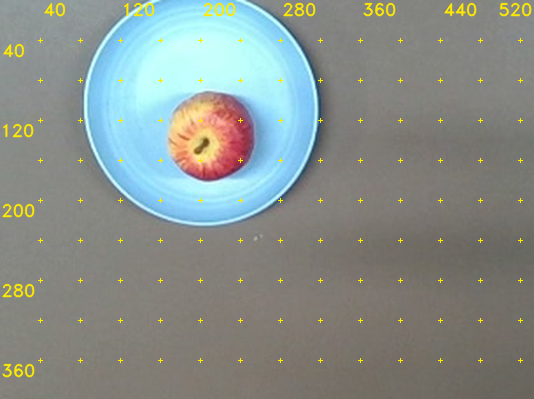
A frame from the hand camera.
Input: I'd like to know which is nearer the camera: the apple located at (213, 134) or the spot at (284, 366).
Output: The apple located at (213, 134).
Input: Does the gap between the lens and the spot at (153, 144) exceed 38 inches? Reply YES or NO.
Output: NO.
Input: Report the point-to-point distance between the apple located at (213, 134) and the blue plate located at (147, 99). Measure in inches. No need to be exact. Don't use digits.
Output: Four inches.
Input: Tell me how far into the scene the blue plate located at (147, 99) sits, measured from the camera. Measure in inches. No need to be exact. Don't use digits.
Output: Twenty-four inches.
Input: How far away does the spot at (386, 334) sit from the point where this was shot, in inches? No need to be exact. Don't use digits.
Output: Twenty-five inches.
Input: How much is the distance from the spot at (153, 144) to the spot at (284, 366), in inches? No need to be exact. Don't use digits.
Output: Ten inches.
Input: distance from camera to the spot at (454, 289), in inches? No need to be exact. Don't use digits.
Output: Twenty-five inches.
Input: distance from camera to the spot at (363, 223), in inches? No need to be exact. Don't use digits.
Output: Twenty-four inches.
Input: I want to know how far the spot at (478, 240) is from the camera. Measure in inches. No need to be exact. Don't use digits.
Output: Twenty-four inches.
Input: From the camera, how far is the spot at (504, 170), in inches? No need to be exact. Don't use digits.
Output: Twenty-four inches.
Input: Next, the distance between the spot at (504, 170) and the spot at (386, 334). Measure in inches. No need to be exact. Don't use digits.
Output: Seven inches.
